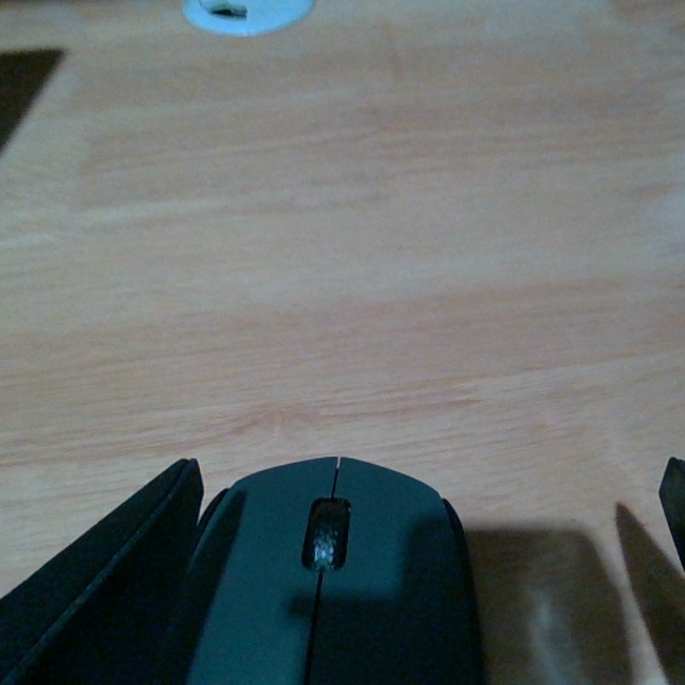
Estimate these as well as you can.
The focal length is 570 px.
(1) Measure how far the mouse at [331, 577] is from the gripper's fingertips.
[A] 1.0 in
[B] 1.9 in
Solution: A
